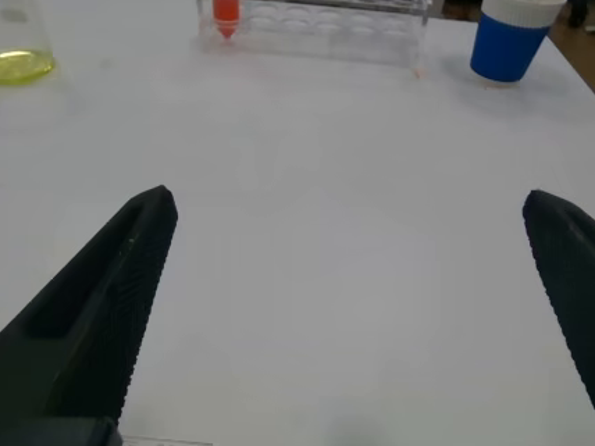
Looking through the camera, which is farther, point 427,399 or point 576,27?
point 576,27

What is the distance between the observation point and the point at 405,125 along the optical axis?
1.361 feet

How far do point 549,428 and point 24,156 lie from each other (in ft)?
1.294

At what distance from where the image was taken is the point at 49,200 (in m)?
0.320

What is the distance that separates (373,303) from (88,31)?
1.504 feet

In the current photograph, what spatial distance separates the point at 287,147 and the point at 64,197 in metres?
0.171

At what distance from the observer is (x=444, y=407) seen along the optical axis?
22.8 cm

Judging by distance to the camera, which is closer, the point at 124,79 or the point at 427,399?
the point at 427,399

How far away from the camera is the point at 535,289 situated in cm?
28.5

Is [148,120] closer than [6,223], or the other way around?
[6,223]

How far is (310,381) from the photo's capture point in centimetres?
23.5

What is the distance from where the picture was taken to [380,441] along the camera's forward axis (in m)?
0.215

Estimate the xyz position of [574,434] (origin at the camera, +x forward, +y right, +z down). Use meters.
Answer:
(0.221, 0.141, 0.107)

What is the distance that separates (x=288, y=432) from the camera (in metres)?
0.216

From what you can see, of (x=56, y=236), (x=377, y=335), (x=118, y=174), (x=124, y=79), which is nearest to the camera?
(x=377, y=335)

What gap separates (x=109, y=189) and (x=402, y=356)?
233 millimetres

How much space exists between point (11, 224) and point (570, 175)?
0.429 metres

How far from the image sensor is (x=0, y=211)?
0.310 m

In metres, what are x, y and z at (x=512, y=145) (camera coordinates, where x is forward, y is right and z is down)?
(0.402, 0.196, -0.071)

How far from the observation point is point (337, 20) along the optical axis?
1.625ft

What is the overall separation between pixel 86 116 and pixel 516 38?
40.9cm

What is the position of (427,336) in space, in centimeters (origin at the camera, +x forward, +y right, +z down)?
(25.7, 7.5, 6.6)

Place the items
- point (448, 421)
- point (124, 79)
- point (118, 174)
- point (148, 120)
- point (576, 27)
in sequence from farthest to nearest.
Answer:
point (576, 27) > point (124, 79) > point (148, 120) > point (118, 174) > point (448, 421)
